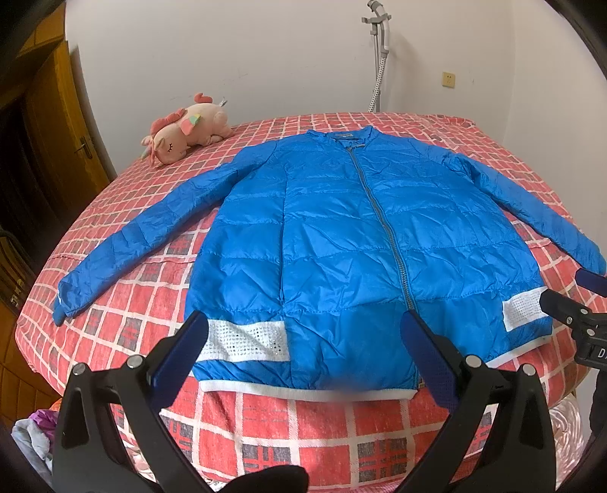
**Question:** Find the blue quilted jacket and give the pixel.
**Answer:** (341, 234)

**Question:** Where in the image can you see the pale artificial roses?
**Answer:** No pale artificial roses in view, so I can't say.

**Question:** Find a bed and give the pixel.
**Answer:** (265, 428)

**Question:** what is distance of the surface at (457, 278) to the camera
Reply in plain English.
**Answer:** Estimated at 21.1 centimeters.

